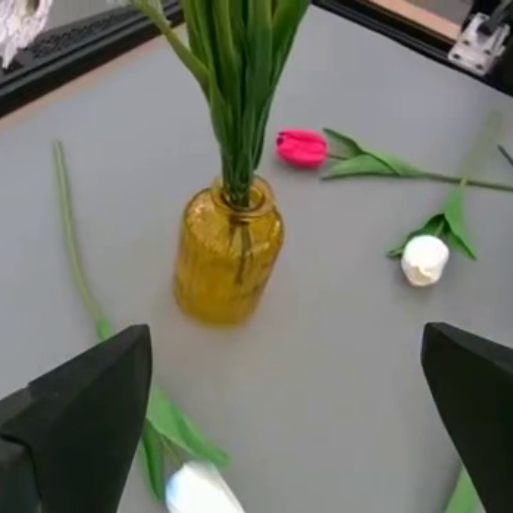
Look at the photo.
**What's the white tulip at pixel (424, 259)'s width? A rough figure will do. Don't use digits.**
three centimetres

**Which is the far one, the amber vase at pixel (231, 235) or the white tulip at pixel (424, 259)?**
the white tulip

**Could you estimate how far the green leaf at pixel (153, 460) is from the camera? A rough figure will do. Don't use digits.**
twenty-five centimetres

